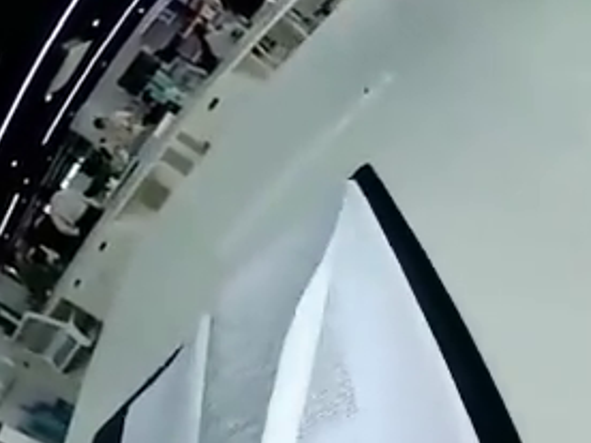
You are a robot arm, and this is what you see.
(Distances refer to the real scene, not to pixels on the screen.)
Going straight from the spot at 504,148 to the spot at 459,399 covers 15.2 centimetres.
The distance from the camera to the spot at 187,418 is 32.9 centimetres.
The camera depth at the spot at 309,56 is 85.0 centimetres.
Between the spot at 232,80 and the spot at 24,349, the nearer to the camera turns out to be the spot at 232,80.
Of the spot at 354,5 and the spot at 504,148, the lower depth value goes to the spot at 504,148.
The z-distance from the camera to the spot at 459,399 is 16.5 centimetres.
